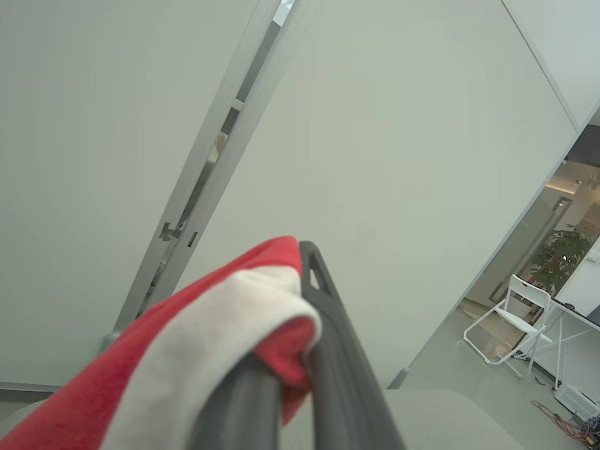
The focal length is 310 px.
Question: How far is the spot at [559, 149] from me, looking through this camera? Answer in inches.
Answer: around 38.9 in

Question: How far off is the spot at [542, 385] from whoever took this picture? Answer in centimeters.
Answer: around 272.9 cm

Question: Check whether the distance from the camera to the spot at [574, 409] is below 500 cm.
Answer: yes

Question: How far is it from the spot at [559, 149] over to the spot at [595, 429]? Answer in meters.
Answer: around 2.267 m

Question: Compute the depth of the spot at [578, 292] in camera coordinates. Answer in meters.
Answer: around 2.745 m

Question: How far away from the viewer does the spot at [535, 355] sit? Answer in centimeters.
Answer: around 292.1 cm

